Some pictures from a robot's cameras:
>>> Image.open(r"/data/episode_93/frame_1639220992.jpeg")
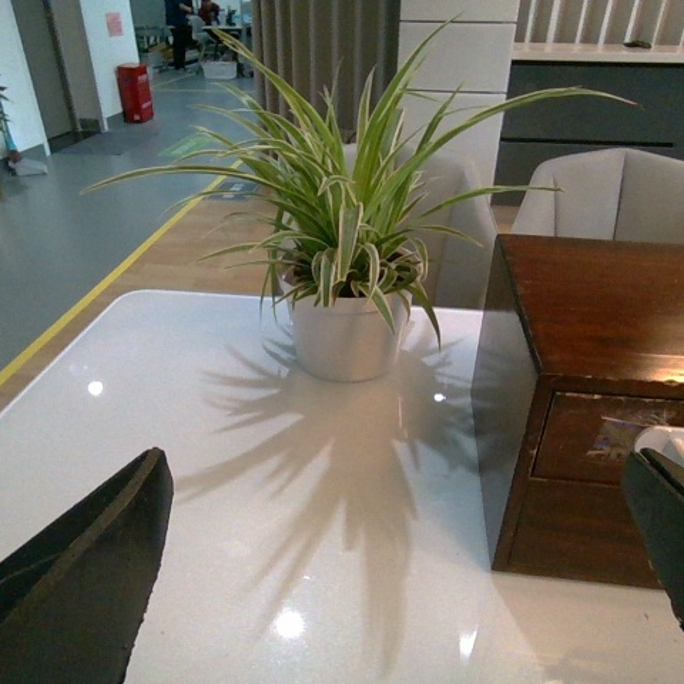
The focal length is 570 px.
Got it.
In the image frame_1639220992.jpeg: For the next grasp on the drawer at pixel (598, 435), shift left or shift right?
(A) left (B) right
B

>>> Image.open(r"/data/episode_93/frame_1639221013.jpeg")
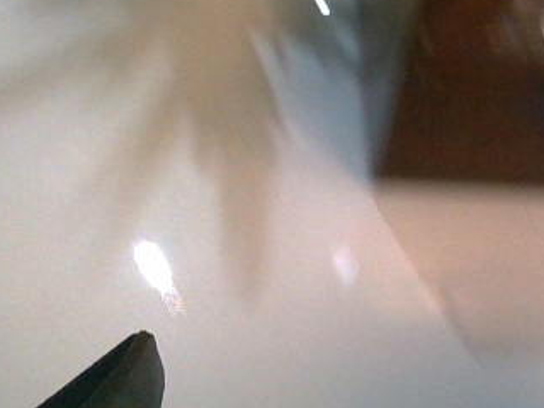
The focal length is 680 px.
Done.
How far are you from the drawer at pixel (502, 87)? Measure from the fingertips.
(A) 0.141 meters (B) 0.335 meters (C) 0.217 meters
B

